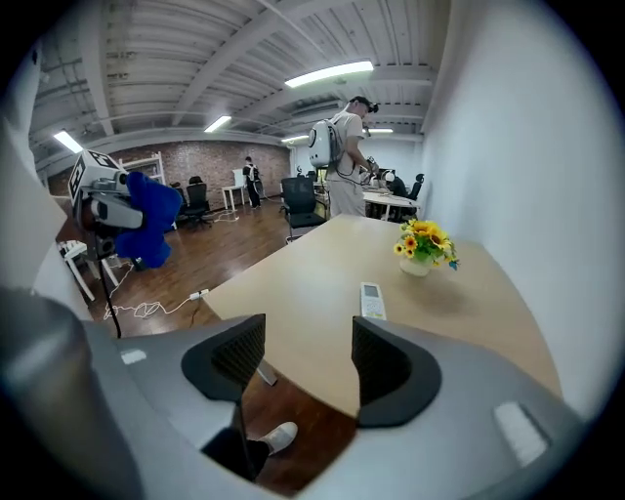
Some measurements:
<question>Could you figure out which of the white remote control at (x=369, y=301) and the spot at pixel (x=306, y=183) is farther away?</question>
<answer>the spot at pixel (x=306, y=183)</answer>
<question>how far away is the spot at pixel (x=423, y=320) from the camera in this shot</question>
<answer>26.0 cm</answer>
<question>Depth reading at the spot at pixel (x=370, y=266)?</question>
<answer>46.2 cm</answer>
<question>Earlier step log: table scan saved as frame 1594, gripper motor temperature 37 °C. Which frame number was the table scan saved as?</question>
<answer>The table scan was saved as frame 1594.</answer>
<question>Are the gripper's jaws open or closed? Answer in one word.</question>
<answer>Open</answer>
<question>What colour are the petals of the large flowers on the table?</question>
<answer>The large flowers have yellow petals.</answer>
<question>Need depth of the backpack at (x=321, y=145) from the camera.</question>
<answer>109.7 cm</answer>
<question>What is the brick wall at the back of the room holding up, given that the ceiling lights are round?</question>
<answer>The ceiling lights are long, not round.</answer>
